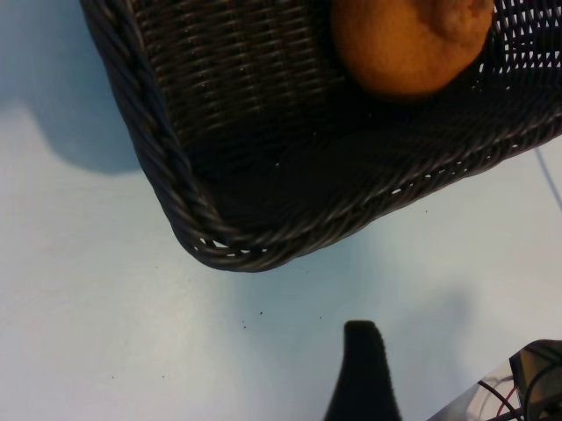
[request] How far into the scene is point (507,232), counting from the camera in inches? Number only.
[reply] 12.9
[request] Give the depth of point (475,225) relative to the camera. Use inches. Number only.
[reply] 12.3
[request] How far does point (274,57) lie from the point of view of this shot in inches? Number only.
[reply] 8.8
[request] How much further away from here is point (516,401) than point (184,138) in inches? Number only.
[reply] 6.1
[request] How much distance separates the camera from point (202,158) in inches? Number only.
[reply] 8.4
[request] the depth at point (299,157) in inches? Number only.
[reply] 9.0
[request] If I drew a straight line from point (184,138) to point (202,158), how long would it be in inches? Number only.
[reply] 0.5
